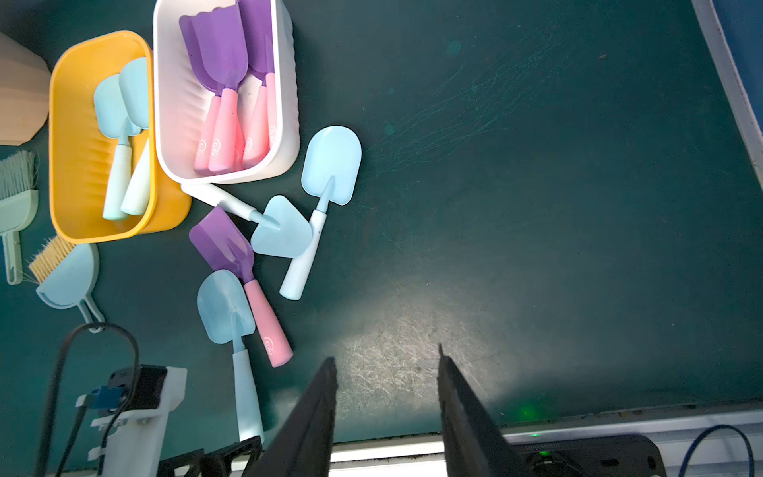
If the gripper were to line up with the pale blue plastic toy shovel @ column 221, row 299, would it shift left or right?

left

How far left or right of the fingertips is the white storage box @ column 181, row 96?

left: 26.2 cm

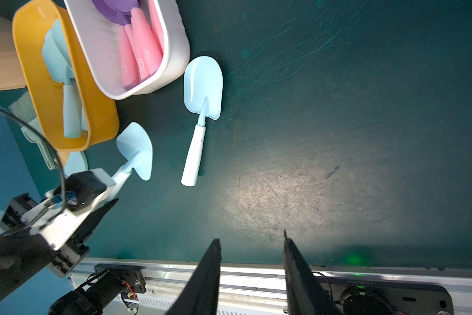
If the gripper were to line up with the shovel @ column 203, row 73, would it shift left or right?

left

How far left or right of the fingertips is the white storage box @ column 97, row 31?

left: 26.3 cm

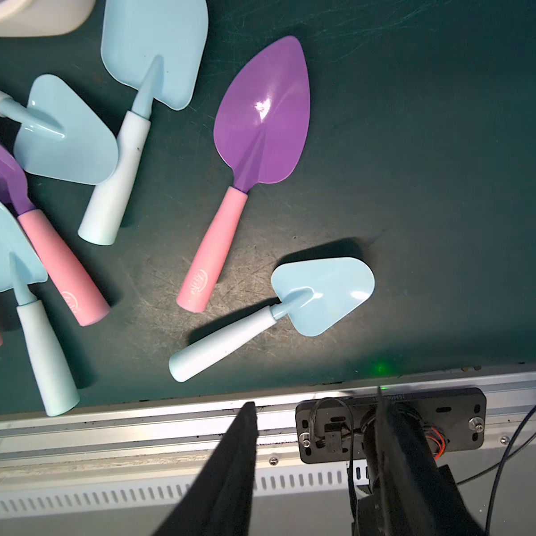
If the gripper were to line up with the pink handle @ column 195, row 293, would it shift left or right?

left

How far left or right of the fingertips is the flat-nosed blue shovel @ column 320, row 287?

right: 0.7 cm

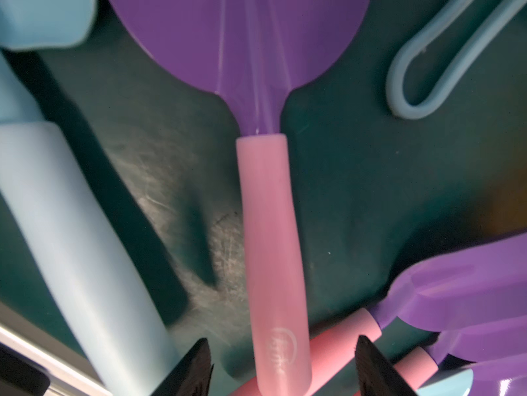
If the gripper were to line up with the purple shovel @ column 248, row 50, would it shift left or right?

left

